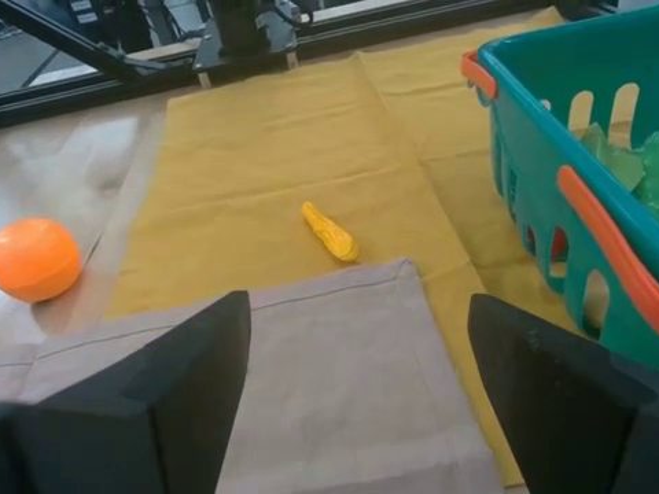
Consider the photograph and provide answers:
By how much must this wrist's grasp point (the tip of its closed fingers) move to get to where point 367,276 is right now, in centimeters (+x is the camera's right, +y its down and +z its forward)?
(1.3, -0.1, 15.0)

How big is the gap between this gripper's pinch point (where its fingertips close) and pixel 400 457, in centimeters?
11.0

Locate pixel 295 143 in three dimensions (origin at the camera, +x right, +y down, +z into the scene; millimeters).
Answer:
(-29, -90, 387)

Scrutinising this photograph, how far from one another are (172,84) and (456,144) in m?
0.361

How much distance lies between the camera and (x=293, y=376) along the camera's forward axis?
229mm

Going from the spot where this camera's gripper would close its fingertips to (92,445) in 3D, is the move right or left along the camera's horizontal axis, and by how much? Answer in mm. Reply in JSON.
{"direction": "left", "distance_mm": 32}

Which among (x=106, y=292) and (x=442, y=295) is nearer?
(x=442, y=295)

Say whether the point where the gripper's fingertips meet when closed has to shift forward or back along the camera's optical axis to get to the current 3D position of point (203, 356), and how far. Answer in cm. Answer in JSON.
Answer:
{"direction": "back", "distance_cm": 3.8}

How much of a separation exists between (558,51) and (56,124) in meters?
0.523

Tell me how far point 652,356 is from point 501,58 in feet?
0.579

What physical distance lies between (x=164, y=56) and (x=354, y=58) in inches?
10.06

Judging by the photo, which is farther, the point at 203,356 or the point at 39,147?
the point at 39,147

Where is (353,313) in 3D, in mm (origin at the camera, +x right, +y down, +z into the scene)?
(13, 36, 243)

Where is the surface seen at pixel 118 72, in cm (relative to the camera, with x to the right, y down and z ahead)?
(-25.1, -20.8, 52.2)

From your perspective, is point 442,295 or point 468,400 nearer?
point 468,400

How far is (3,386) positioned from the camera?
0.248 m

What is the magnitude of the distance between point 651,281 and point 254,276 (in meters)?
0.205

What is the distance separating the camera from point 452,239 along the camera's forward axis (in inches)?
10.60

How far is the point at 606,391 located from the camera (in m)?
0.064

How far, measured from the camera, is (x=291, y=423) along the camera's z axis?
0.690 ft

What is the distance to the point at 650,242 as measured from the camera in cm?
12.6

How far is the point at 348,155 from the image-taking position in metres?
0.358

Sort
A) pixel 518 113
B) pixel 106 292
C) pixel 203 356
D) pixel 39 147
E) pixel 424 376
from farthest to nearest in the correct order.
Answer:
pixel 39 147 → pixel 106 292 → pixel 424 376 → pixel 518 113 → pixel 203 356

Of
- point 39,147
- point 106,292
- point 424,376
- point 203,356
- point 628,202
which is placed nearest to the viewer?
point 203,356

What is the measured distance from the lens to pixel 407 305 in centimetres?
24.1

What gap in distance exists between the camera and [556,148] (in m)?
0.160

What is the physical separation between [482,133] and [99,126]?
405 mm
